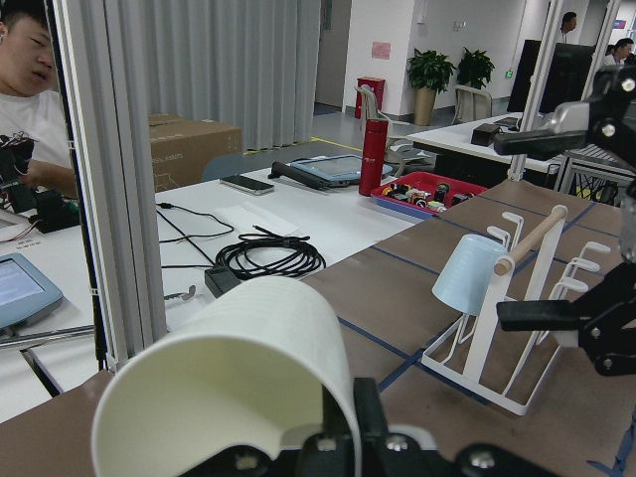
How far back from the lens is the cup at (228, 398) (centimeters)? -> 19.3
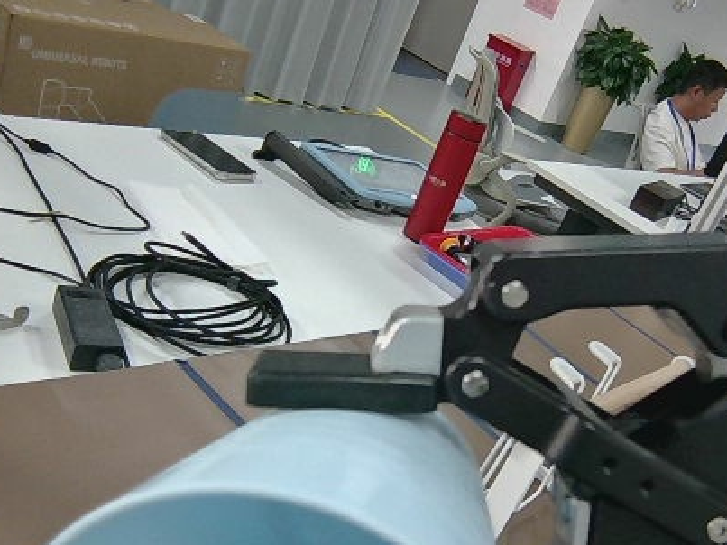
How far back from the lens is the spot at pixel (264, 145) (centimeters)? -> 149.3
